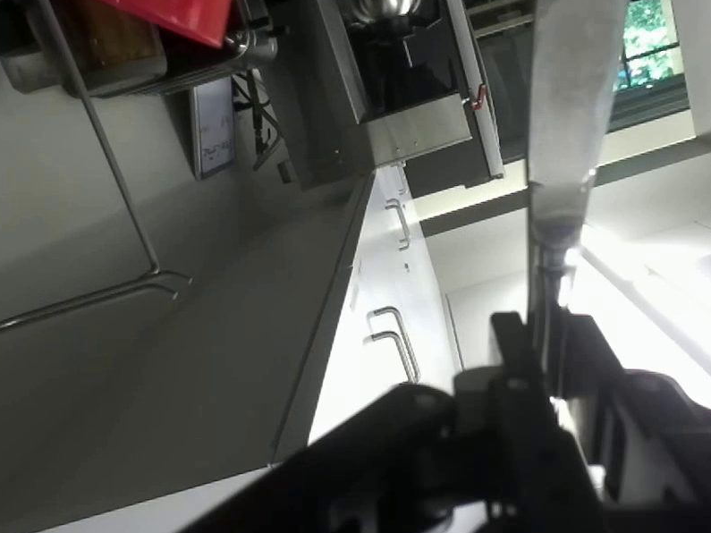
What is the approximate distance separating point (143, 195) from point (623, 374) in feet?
3.43

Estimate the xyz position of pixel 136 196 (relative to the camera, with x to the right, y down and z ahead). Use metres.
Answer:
(-0.333, -0.108, 1.058)

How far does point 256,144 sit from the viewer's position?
169.7cm

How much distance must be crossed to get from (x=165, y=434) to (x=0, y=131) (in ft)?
1.49

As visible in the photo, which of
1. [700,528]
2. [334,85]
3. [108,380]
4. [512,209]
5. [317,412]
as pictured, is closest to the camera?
[700,528]

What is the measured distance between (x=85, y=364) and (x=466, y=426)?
2.454ft

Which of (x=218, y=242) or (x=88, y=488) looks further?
(x=218, y=242)

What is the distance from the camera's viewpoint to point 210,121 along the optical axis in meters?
1.43

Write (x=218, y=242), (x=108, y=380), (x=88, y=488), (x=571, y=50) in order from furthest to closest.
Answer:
1. (x=218, y=242)
2. (x=108, y=380)
3. (x=88, y=488)
4. (x=571, y=50)

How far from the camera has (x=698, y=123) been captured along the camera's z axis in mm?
4674

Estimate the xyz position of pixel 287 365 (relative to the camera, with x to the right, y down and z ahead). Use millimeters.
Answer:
(-52, 77, 518)

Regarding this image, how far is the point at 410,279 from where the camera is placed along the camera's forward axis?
56.07 inches

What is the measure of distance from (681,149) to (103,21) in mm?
4750

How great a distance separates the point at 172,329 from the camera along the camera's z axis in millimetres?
885

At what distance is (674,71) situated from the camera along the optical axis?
4774 millimetres

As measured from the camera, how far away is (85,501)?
41.1cm

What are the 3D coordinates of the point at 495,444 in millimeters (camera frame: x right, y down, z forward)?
(25, 32, 116)

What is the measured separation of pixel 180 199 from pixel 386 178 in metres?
0.62

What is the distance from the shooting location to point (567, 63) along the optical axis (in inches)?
4.29

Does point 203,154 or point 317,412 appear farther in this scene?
point 203,154

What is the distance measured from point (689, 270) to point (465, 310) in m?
1.43

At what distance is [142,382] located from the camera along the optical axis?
0.69m

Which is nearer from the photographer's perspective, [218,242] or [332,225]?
[332,225]
